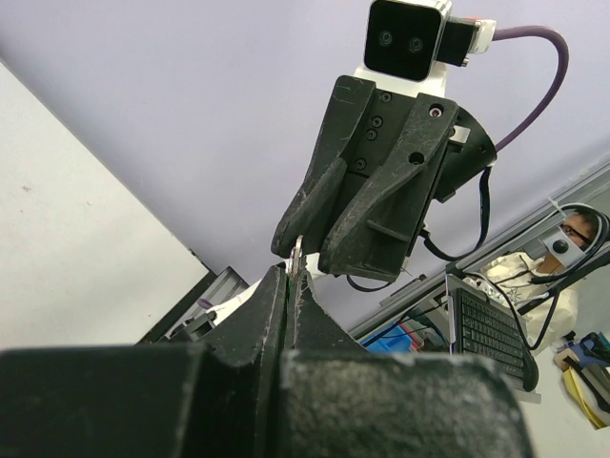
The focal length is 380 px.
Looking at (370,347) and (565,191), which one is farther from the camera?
(370,347)

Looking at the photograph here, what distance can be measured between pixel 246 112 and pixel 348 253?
2.011 ft

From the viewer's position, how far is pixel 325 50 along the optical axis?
2.122ft

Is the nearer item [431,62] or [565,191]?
[431,62]

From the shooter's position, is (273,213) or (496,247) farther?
(273,213)

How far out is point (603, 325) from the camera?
2630 mm

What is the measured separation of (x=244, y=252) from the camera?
84.5 cm

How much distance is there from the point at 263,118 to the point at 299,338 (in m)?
0.68

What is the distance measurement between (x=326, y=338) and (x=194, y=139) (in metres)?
0.75

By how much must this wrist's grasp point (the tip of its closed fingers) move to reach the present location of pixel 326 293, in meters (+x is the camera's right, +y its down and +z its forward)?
(0.056, 0.114, 0.673)

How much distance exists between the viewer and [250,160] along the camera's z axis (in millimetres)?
754

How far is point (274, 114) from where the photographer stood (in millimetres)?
708

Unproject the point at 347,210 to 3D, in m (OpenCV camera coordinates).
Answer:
(0.019, -0.010, 0.162)

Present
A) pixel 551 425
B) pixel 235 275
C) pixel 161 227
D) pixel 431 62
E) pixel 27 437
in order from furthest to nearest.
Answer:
pixel 551 425, pixel 235 275, pixel 161 227, pixel 431 62, pixel 27 437

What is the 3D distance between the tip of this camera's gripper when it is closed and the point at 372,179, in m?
0.06

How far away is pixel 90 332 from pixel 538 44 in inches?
31.66

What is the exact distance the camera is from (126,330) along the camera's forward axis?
60.2 centimetres

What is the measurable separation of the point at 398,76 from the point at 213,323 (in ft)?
1.36

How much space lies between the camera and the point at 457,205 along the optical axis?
0.68 meters

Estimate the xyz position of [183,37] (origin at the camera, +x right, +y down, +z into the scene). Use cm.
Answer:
(-22.3, -36.4, 69.2)

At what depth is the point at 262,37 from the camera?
2.173 ft

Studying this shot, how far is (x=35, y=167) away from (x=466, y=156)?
719 mm

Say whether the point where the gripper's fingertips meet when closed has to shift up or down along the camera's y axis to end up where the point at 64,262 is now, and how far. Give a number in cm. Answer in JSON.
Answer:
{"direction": "down", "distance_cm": 3.0}

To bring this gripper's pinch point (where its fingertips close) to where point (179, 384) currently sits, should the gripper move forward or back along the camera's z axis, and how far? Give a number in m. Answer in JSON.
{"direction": "back", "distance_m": 0.116}

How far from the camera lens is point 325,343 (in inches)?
3.04

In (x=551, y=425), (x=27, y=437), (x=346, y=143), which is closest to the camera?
(x=27, y=437)

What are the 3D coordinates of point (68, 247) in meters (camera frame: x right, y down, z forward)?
(-0.390, 0.024, 0.616)
